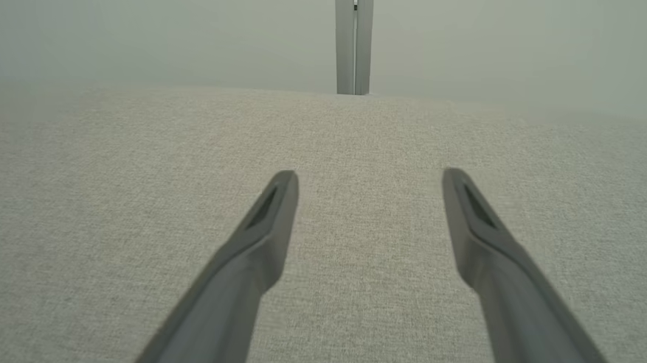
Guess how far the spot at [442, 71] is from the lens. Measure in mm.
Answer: 687 millimetres
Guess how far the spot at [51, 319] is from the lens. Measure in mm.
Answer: 220 millimetres
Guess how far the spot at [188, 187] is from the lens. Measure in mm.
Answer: 304 millimetres
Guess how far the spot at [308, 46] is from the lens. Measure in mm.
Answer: 704 millimetres
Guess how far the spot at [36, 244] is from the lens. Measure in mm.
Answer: 265 millimetres
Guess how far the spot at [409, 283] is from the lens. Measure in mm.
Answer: 227 millimetres
